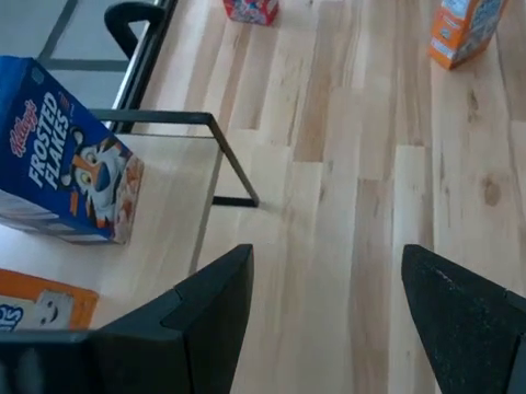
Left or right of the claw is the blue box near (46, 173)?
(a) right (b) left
(b)
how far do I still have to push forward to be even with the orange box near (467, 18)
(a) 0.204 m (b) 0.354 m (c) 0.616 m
(b)
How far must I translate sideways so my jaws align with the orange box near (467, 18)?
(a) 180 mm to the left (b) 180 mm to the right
(b)
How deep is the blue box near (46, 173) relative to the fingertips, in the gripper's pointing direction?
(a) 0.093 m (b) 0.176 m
(a)
